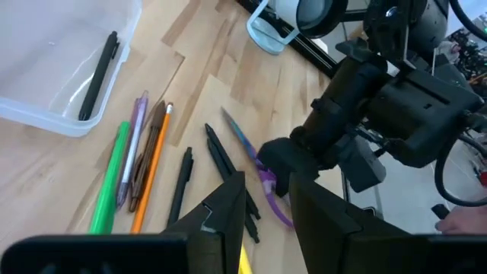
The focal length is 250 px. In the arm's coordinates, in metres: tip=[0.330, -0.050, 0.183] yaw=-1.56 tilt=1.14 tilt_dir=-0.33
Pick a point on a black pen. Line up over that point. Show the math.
Black pen: at (186, 164)
Spot straight below the gripper: (132, 265)
Gap right in the image ≈ 0.029 m
Gap up in the image ≈ 0.121 m
Image right, in the arm's axes = (cos(yaw), sin(yaw)) = (cos(-1.56), sin(-1.56)) = (0.011, -1.000)
Image up, in the arm's axes = (-sin(yaw), cos(yaw)) = (1.000, 0.011)
Move = gap right × image right + gap up × image up = 0.029 × (0.011, -1.000) + 0.121 × (1.000, 0.011) = (0.121, -0.028) m
New position = tip + move = (0.330, -0.050) + (0.121, -0.028) = (0.451, -0.078) m
Distance to move = √(0.121² + (-0.028)²) = 0.124 m
Lined up already (within 0.02 m)? 0.124 ≥ 0.02, so no
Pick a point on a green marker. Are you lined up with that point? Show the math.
Green marker: at (103, 215)
Spot straight below the gripper: (132, 265)
Gap right in the image ≈ -0.041 m
Gap up in the image ≈ 0.038 m
Image right, in the arm's axes = (cos(yaw), sin(yaw)) = (cos(-1.56), sin(-1.56)) = (0.011, -1.000)
Image up, in the arm's axes = (-sin(yaw), cos(yaw)) = (1.000, 0.011)
Move = gap right × image right + gap up × image up = -0.041 × (0.011, -1.000) + 0.038 × (1.000, 0.011) = (0.038, 0.041) m
New position = tip + move = (0.330, -0.050) + (0.038, 0.041) = (0.368, -0.009) m
Distance to move = √(0.038² + 0.041²) = 0.056 m
Lined up (within 0.02 m)? 0.056 ≥ 0.02, so no
